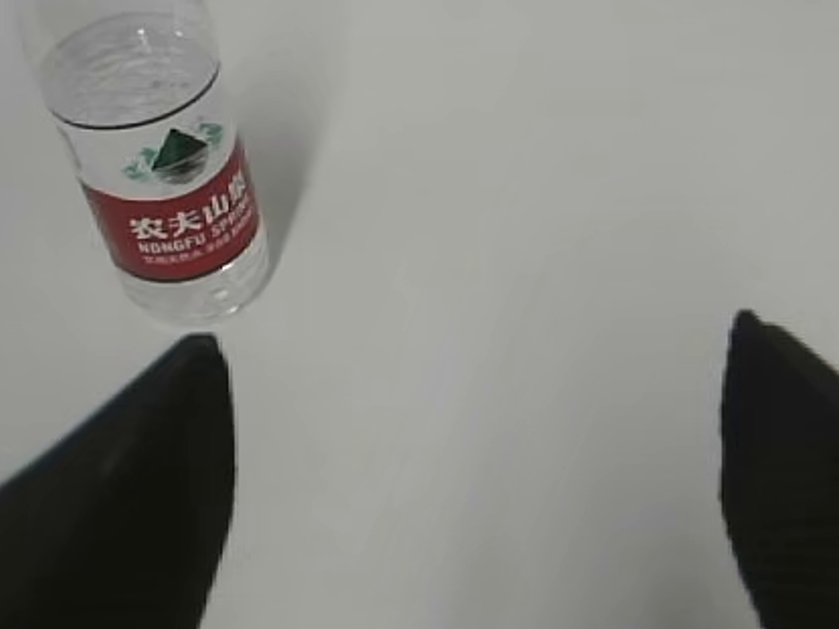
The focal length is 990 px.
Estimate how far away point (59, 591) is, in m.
0.07
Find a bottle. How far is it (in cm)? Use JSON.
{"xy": [140, 94], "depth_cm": 34.9}
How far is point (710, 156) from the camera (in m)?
0.52
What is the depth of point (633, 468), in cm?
39.8
